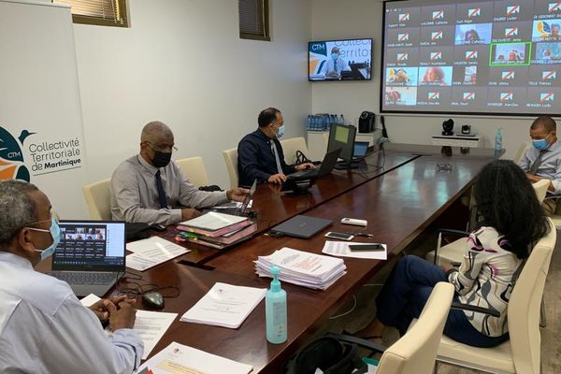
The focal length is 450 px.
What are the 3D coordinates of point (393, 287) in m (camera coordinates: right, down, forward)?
(0.55, 0.49, 2.21)

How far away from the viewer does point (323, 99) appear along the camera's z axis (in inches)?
265

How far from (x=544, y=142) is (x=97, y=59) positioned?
3.73 meters

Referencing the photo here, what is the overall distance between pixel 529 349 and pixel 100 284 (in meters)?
1.62

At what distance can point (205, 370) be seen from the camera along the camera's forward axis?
3.93 ft

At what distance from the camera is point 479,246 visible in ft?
6.04

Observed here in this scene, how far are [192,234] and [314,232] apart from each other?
23.3 inches

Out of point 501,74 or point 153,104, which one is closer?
point 153,104

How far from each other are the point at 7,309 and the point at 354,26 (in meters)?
6.07

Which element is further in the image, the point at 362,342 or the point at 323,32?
the point at 323,32

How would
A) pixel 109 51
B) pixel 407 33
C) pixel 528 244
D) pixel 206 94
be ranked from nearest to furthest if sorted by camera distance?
pixel 528 244
pixel 109 51
pixel 206 94
pixel 407 33

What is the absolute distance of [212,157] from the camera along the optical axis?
512 centimetres

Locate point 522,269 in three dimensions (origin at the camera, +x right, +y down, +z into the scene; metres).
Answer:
(0.92, 0.32, 1.73)

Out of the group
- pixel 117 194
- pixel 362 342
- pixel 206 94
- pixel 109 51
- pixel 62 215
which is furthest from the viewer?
pixel 206 94

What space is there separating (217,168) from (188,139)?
61 cm

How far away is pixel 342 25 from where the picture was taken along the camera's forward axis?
637cm

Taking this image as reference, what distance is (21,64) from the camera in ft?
9.08

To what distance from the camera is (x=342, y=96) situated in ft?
21.5

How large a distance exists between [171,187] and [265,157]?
1026 millimetres

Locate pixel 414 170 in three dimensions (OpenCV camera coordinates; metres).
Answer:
(1.14, -0.14, 3.82)

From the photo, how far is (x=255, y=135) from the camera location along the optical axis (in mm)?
3740

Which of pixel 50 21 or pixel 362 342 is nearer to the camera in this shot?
pixel 362 342

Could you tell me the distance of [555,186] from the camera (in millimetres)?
3459
